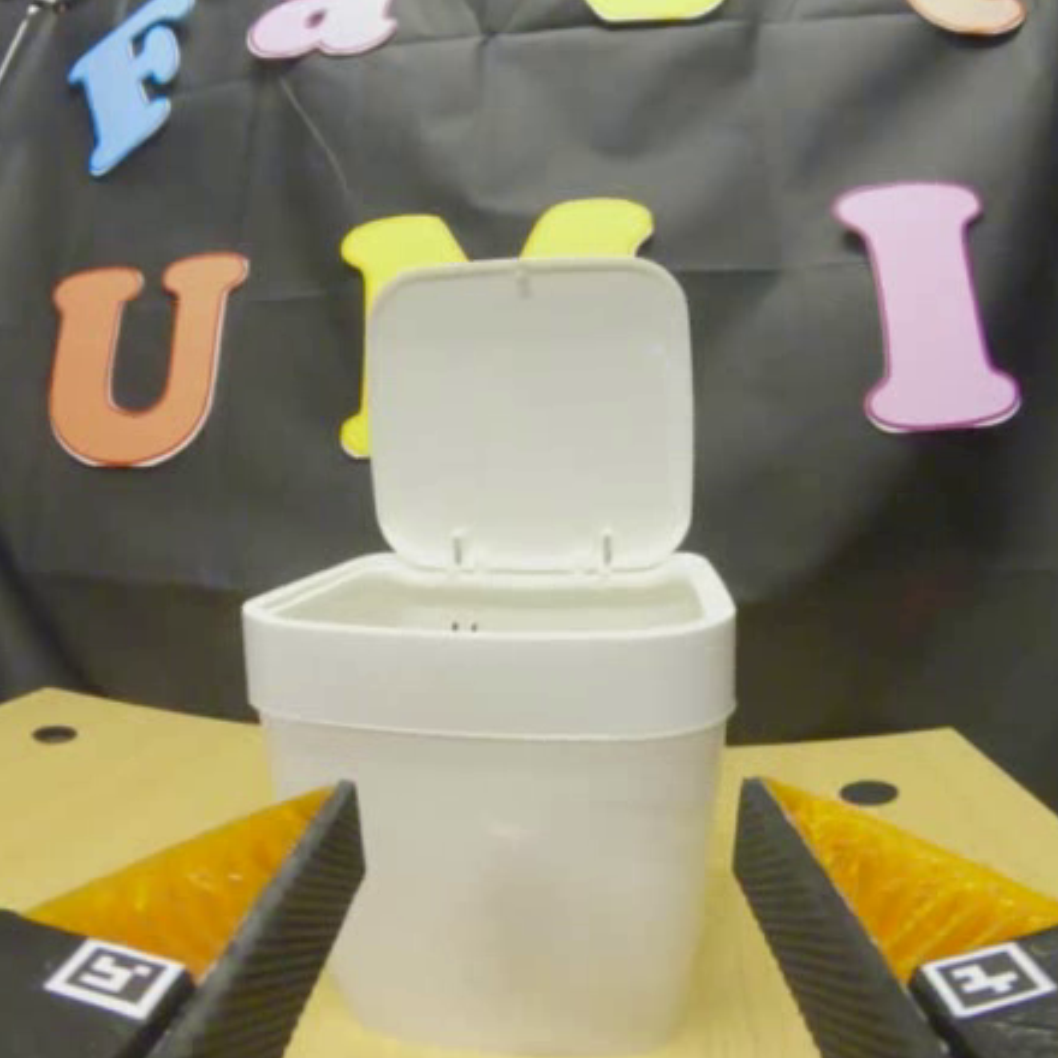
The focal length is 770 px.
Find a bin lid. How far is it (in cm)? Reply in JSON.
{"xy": [522, 347], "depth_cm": 43.9}
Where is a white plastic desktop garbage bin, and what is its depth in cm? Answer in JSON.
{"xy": [491, 672], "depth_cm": 26.4}
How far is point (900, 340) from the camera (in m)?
0.701
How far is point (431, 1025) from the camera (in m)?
0.287
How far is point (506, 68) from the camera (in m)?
0.838
